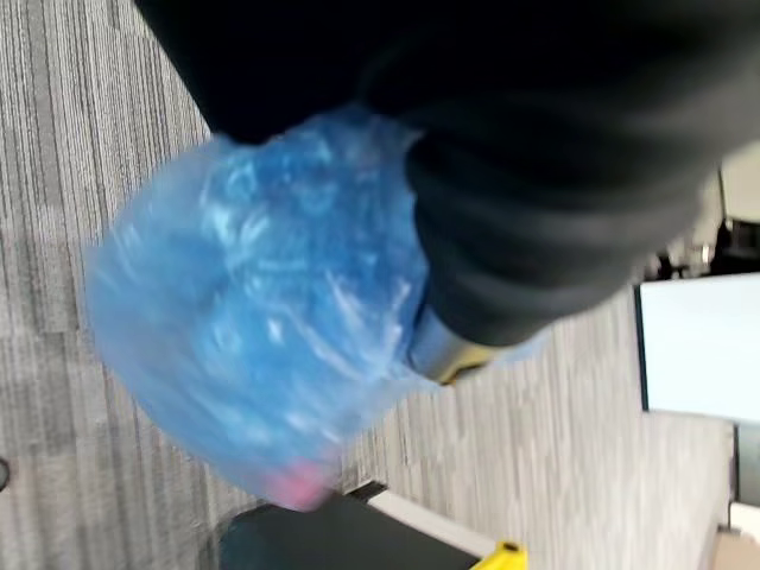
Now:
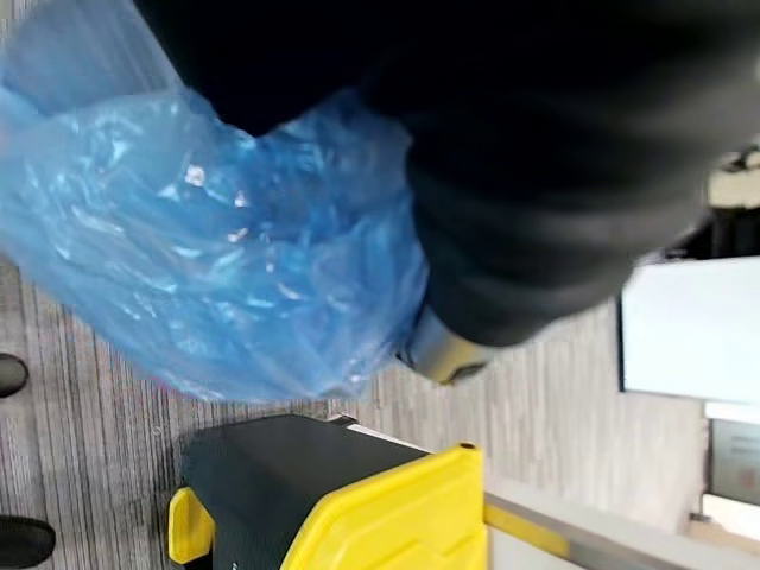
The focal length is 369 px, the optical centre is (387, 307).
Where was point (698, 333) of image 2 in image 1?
[722, 351]
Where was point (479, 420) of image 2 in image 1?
[506, 464]
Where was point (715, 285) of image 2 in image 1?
[737, 303]
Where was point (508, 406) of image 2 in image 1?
[533, 444]
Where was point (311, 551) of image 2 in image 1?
out of view
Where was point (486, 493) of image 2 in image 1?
out of view
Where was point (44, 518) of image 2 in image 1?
out of view
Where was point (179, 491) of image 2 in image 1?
out of view
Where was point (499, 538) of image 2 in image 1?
out of view
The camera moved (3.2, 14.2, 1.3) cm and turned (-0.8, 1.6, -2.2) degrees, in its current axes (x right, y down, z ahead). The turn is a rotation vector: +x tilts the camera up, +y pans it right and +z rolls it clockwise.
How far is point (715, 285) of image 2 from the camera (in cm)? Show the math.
In image 1: (737, 303)
Lens distortion: small
Corrected for the turn = (737, 303) rotated by (0.8, -1.6, 2.2) degrees = (718, 311)
Shift in y = 311 − 285 = 26 px
Pixels from centre = 311 − 307 = 4 px
Depth = (focal length × move down − pixels from centre × move ahead) / shift = (369 × 14.2 − 4 × 1.3) / 26 = (5239.8 − 5.2) / 26 = 5234.6 / 26 = 201.3 cm
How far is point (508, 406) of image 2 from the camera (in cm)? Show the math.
In image 1: (533, 444)
Lens distortion: small
Corrected for the turn = (533, 444) rotated by (0.8, -1.6, 2.2) degrees = (515, 442)
Shift in y = 442 − 406 = 36 px
Pixels from centre = 442 − 307 = 135 px
Depth = (focal length × move down − pixels from centre × move ahead) / shift = (369 × 14.2 − 135 × 1.3) / 36 = (5239.8 − 175.5) / 36 = 5064.3 / 36 = 140.7 cm
